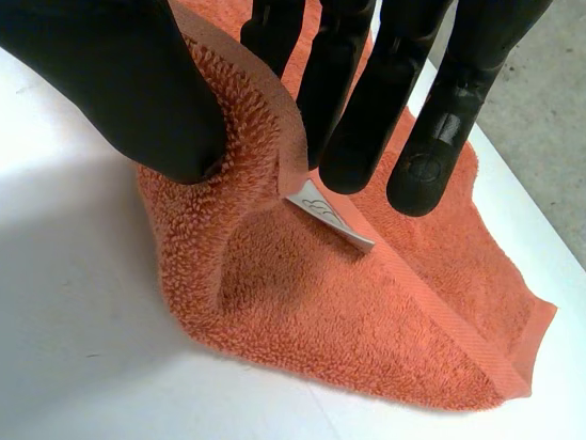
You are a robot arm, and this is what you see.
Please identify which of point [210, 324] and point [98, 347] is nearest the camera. point [98, 347]
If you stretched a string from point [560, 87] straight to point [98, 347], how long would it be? 621 mm
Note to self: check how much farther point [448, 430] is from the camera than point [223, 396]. 70 mm
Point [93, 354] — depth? 131 mm
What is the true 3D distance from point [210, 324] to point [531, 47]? 590 mm
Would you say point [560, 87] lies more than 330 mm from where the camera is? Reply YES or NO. YES
